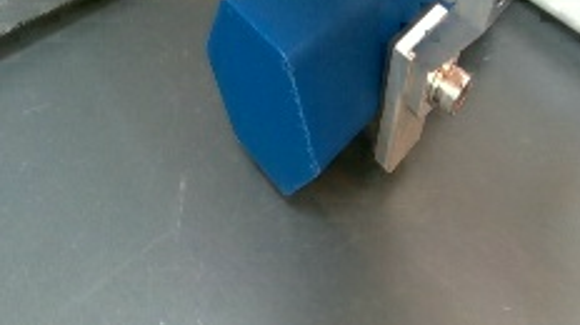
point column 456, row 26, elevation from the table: 2 in
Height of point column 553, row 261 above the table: 0 in
